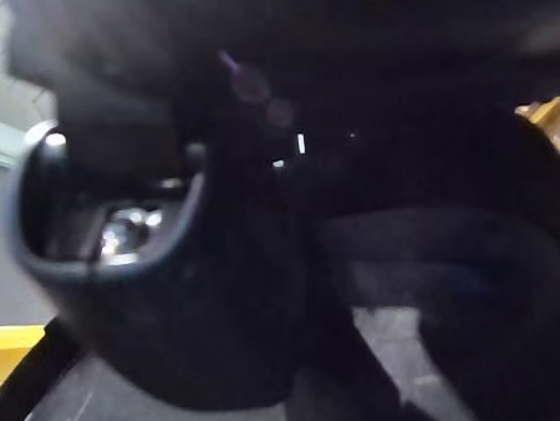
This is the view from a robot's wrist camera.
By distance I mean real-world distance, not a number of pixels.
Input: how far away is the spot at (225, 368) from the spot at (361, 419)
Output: About 2.7 centimeters.
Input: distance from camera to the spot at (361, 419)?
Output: About 7.1 centimeters.
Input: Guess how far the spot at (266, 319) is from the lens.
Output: About 7.2 centimeters.
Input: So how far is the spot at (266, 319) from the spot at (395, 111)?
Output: About 4.4 centimeters.
